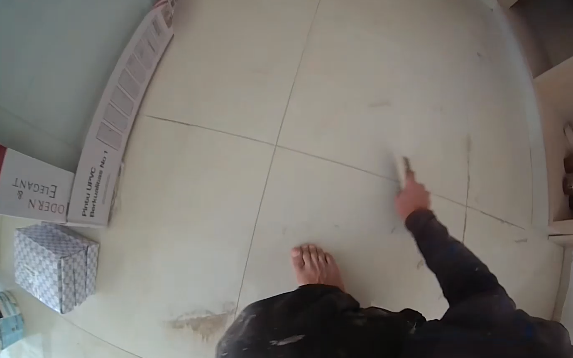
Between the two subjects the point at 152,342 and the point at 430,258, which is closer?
the point at 430,258

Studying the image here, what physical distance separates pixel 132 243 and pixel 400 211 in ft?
2.042

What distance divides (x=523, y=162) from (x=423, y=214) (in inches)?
31.86

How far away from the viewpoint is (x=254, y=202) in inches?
22.38

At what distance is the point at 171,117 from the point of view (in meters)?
0.586

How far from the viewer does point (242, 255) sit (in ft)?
1.772

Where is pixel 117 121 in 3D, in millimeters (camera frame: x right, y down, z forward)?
(-379, -136, 475)

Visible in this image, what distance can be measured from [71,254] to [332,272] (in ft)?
1.874

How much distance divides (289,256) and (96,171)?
0.464 m

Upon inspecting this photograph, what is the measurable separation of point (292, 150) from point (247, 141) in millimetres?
107

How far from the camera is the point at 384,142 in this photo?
636 millimetres

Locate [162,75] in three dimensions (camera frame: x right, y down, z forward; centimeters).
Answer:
(-33.5, -28.4, 59.1)

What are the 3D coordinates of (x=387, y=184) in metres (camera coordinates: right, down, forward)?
(0.256, 0.011, 0.615)

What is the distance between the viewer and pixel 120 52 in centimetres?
41.4

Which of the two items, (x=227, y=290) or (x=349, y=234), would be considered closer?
(x=227, y=290)

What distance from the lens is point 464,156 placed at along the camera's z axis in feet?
2.217

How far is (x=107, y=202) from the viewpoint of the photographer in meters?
0.483

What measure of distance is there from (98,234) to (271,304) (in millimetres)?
548

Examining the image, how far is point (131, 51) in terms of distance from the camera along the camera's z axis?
451 millimetres

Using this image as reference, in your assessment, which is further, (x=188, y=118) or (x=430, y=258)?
(x=188, y=118)

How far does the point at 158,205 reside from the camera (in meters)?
0.537
